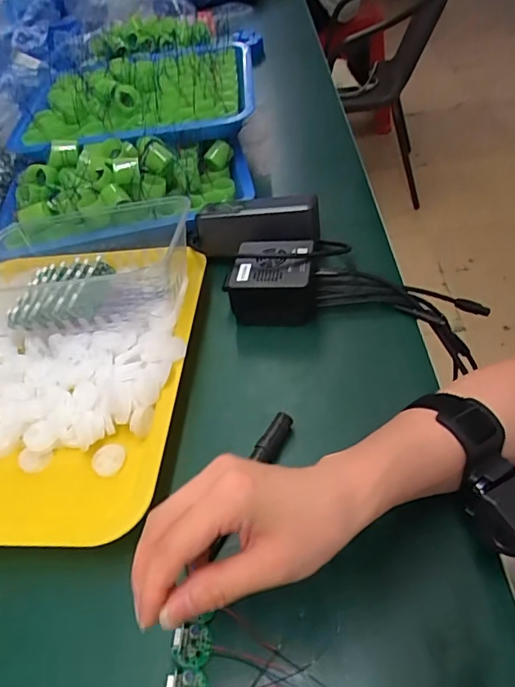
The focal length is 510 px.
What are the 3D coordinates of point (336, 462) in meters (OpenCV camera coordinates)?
(0.045, 0.068, 0.290)

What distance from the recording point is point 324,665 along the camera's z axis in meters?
0.286

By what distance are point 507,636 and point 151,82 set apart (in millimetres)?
755

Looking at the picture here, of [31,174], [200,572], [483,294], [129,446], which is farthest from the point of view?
[483,294]

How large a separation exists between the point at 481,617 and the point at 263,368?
0.260m

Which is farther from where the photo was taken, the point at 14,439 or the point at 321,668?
the point at 14,439

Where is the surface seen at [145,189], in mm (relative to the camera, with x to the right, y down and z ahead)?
(-136, -186, 618)

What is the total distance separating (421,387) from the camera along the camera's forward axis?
442mm

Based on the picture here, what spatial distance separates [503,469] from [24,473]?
347mm

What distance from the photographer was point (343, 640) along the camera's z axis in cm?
29.3

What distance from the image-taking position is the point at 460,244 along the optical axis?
1.856 metres

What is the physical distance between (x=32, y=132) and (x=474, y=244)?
1600 mm

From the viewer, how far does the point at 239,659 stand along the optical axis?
0.974 feet

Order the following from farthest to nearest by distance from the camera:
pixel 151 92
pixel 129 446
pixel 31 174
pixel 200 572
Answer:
pixel 151 92, pixel 31 174, pixel 129 446, pixel 200 572

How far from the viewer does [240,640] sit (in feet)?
0.990

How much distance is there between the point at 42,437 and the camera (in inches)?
16.27

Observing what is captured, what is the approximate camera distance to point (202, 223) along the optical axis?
558mm

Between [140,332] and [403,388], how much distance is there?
9.40 inches

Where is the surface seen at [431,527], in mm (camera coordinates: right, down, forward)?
(109, 116, 322)

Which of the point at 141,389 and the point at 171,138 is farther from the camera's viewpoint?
the point at 171,138

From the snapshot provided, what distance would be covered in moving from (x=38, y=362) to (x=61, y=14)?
1.836m

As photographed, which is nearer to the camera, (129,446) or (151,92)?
(129,446)

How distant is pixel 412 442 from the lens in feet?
1.011
